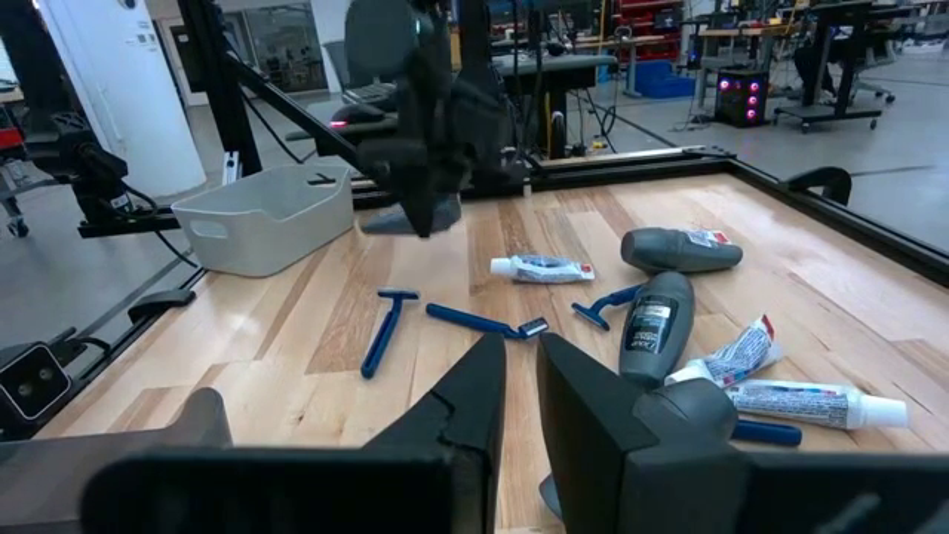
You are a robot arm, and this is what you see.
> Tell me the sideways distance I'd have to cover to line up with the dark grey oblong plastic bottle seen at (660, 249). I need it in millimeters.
162 millimeters to the right
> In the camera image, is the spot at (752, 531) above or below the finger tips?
below
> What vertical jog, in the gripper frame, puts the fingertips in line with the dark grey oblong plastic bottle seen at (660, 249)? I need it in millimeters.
85 millimeters down
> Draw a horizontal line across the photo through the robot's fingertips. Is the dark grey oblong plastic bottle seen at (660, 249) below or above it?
above
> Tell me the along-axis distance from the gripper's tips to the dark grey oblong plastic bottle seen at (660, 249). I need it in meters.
0.333 meters
